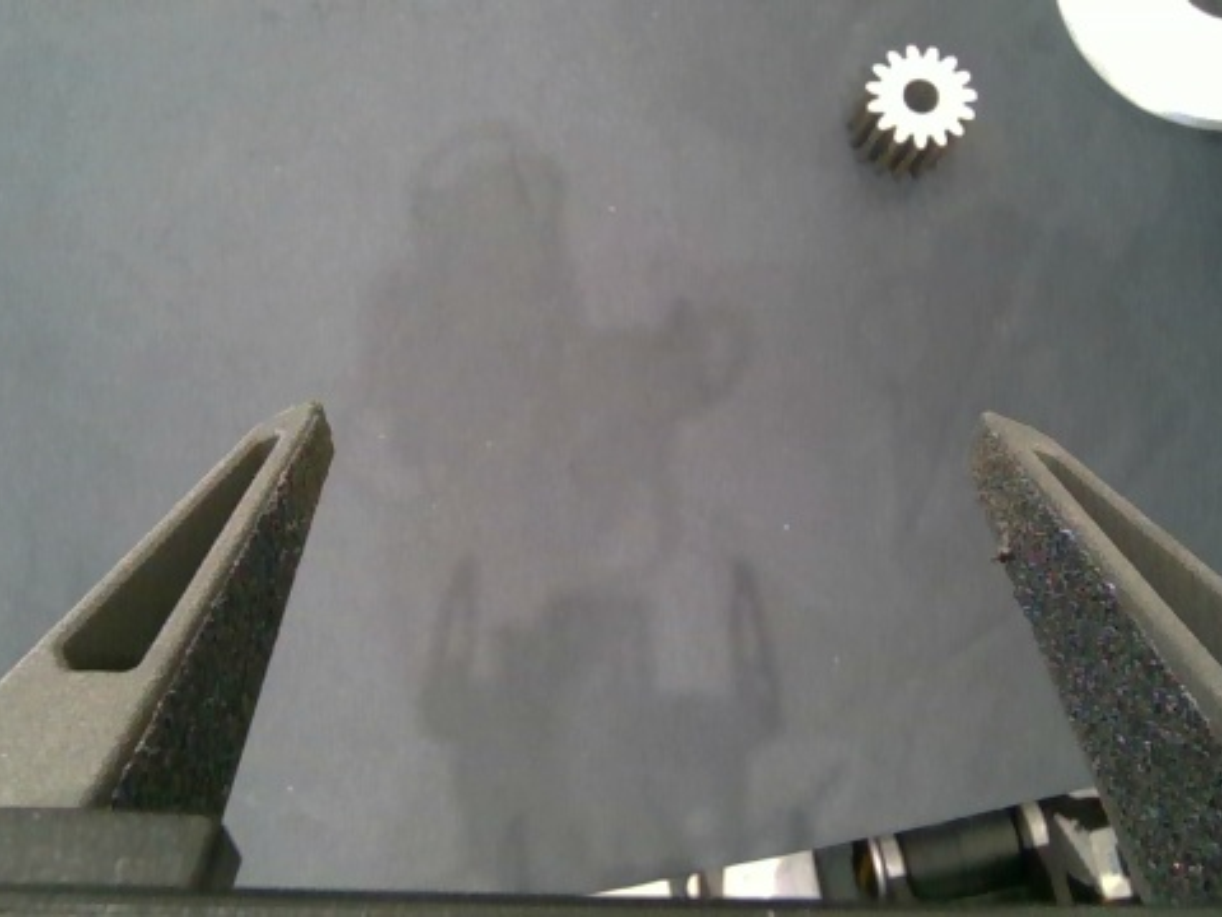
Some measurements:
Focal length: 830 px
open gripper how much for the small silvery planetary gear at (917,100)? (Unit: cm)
about 4.0 centimetres
